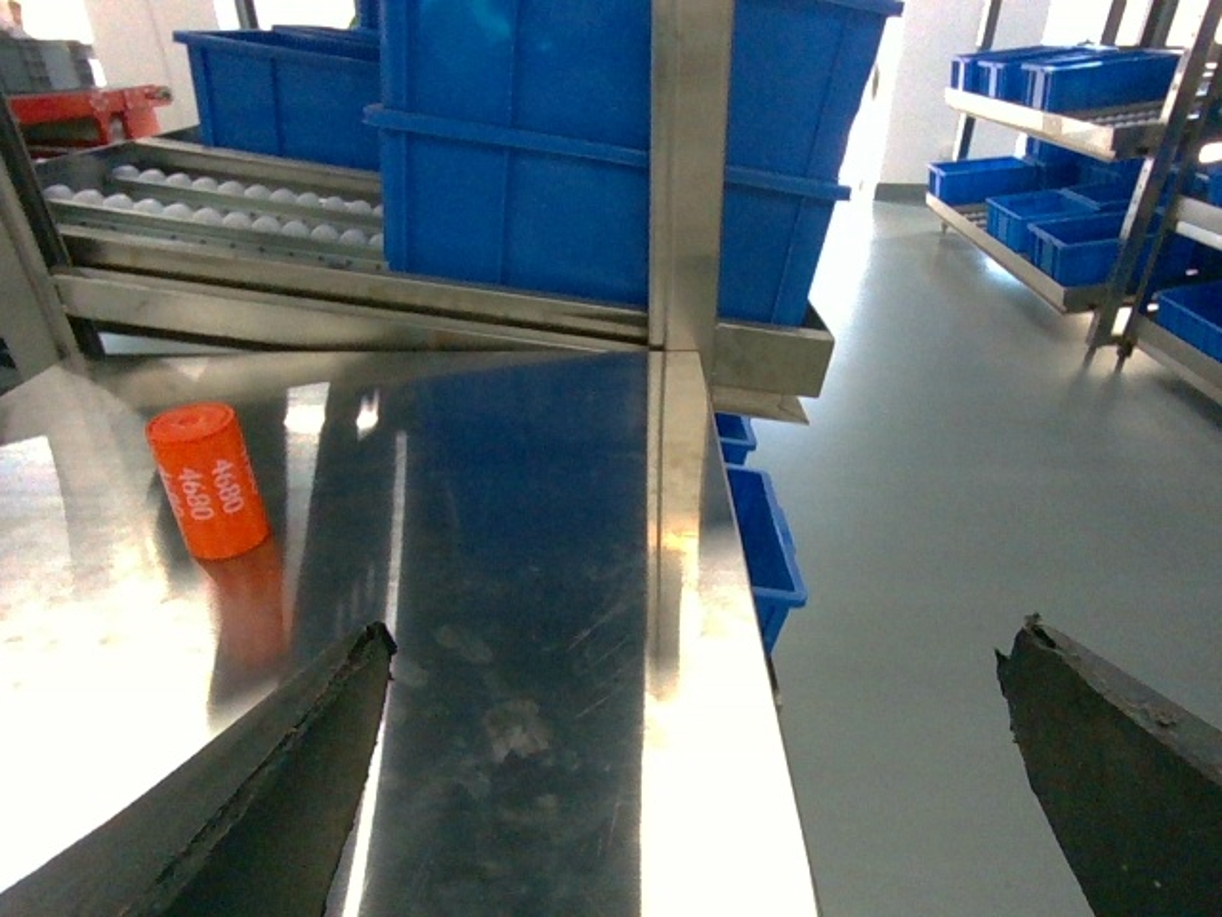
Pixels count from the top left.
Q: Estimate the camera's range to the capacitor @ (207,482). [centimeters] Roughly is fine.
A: 43 cm.
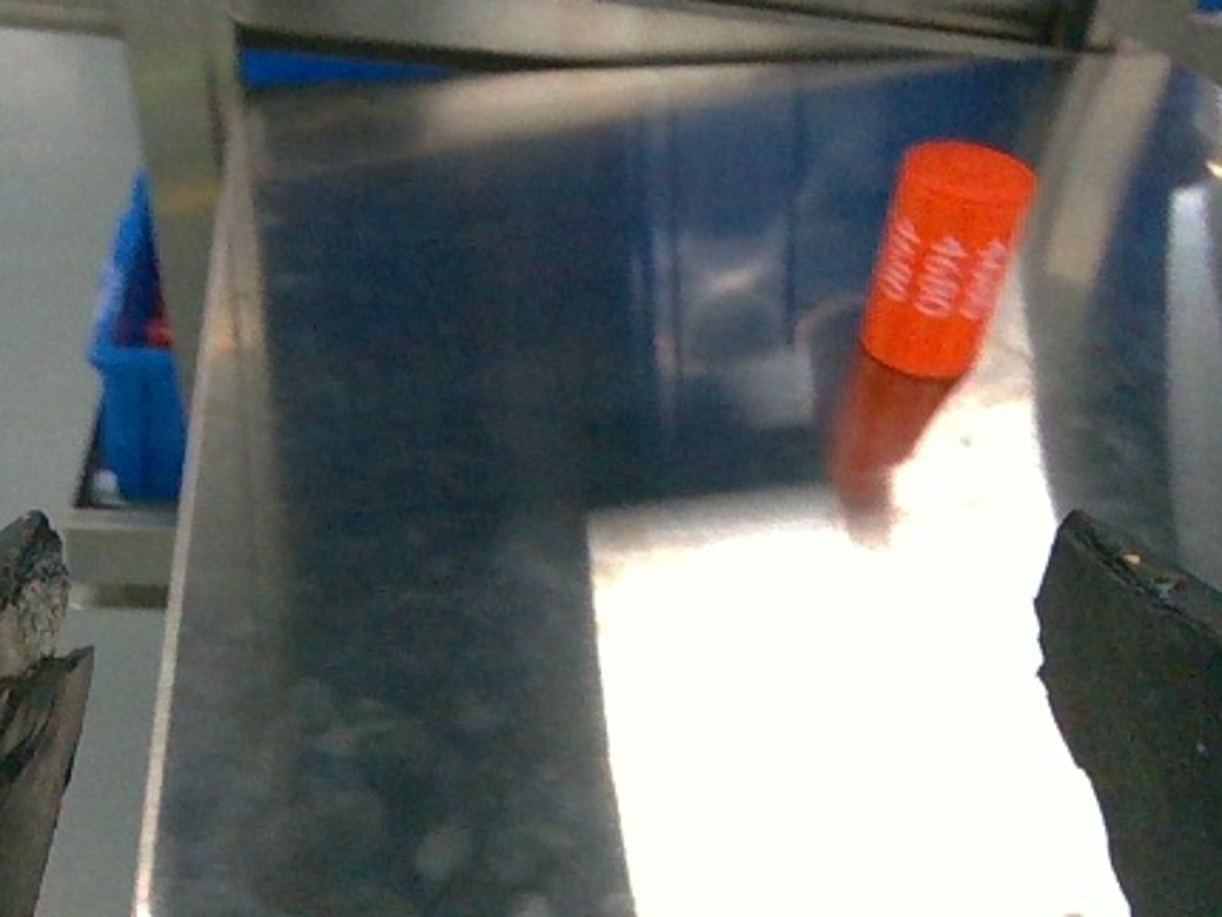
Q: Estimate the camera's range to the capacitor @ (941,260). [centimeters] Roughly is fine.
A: 43 cm.
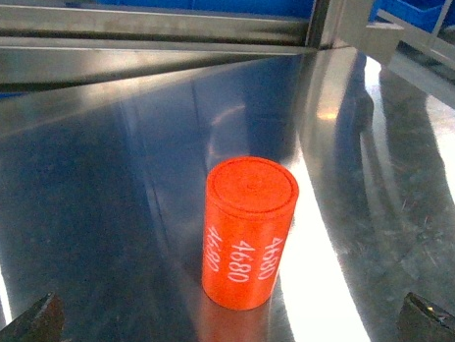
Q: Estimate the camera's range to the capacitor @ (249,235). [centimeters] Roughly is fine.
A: 20 cm.
